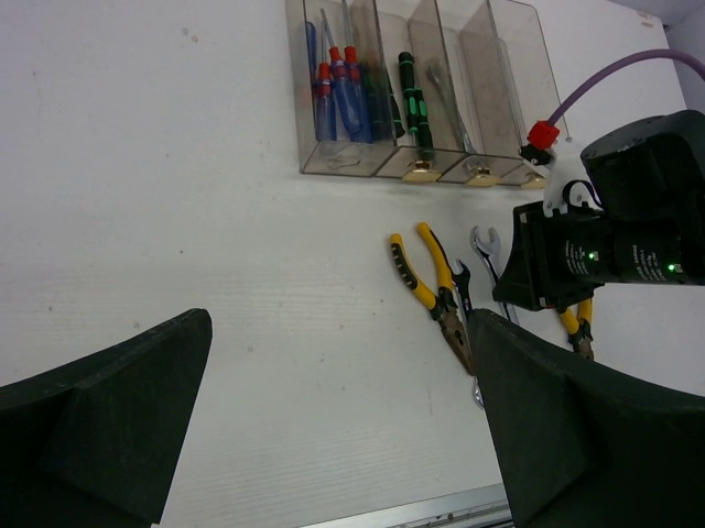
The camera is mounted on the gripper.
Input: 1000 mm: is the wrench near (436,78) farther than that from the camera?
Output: no
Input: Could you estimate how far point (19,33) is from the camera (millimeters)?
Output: ~358 mm
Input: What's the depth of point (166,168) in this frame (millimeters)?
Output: ~377 mm
